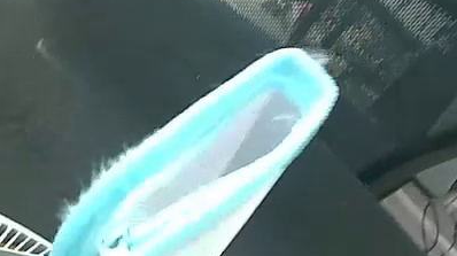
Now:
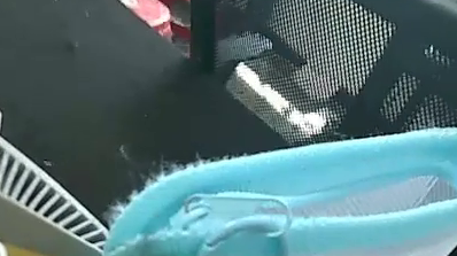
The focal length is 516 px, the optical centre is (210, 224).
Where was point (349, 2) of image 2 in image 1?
out of view
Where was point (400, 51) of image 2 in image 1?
out of view
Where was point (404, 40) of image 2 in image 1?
out of view
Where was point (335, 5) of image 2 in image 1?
out of view
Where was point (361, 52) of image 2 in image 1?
out of view
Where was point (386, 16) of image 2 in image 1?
out of view
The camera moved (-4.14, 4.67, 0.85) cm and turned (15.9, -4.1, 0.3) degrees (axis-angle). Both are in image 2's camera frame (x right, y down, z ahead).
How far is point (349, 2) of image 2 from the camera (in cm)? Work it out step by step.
In image 1: out of view, so can't triangulate
Estimated depth ≈ 45.6 cm
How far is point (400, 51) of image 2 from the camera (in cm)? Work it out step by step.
In image 1: out of view, so can't triangulate
Estimated depth ≈ 44.9 cm
